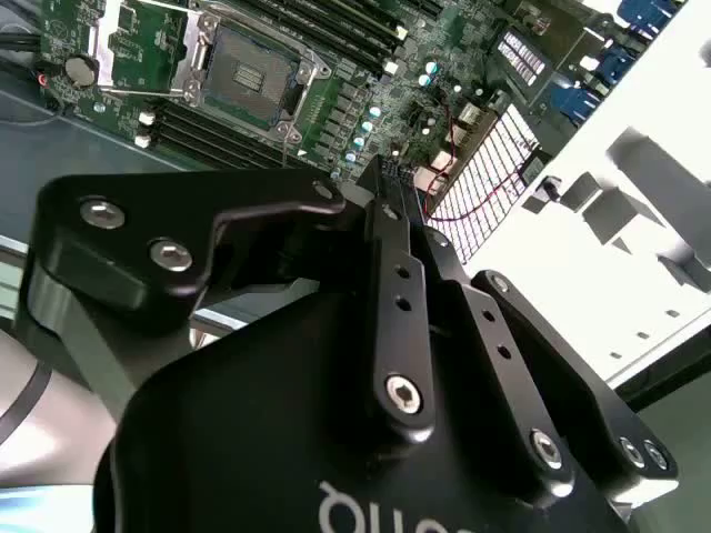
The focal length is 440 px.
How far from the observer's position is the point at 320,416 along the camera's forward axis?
68mm

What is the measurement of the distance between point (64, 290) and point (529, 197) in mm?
186

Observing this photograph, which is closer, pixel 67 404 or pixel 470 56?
pixel 470 56

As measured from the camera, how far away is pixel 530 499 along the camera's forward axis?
71mm

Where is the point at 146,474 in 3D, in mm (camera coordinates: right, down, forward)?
(-25, 25, 52)

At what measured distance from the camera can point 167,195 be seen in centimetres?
8.6

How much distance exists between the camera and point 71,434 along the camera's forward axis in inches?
15.68

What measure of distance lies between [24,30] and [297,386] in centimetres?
39.3

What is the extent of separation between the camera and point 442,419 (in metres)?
0.080

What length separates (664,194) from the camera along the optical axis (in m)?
0.308

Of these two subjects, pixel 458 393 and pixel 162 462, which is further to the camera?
pixel 458 393

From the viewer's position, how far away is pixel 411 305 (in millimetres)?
89

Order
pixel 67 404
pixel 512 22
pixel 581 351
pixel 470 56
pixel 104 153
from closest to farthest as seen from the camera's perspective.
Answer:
pixel 512 22
pixel 470 56
pixel 104 153
pixel 67 404
pixel 581 351

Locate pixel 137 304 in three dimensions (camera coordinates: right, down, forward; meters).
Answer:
(-0.034, 0.006, 0.070)

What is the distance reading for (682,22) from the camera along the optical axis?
15.5 centimetres

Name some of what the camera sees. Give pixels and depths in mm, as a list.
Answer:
- socket (250, 76): 317 mm

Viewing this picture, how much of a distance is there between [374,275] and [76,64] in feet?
1.103

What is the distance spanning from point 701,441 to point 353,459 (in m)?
2.157
